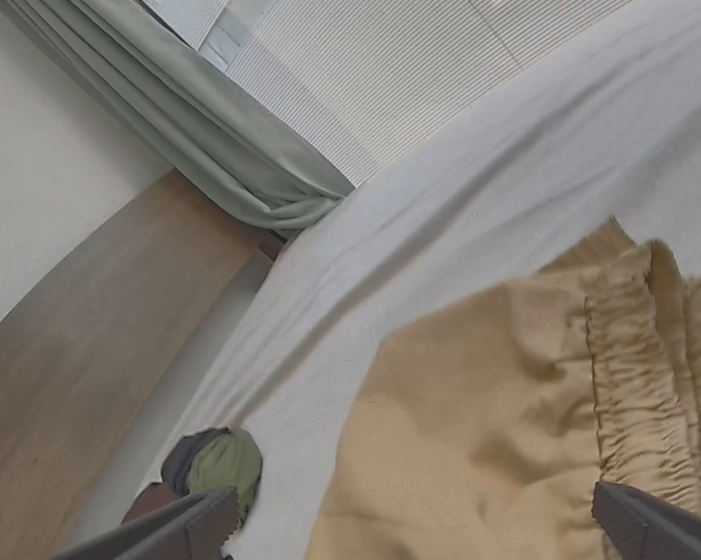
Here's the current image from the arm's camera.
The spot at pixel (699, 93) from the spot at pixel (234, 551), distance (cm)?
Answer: ~61.1 cm
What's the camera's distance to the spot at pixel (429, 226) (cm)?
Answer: ~46.5 cm
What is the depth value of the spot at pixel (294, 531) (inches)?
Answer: ~10.7 in
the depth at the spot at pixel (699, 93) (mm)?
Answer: ~230 mm
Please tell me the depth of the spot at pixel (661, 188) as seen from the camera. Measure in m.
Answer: ~0.207 m
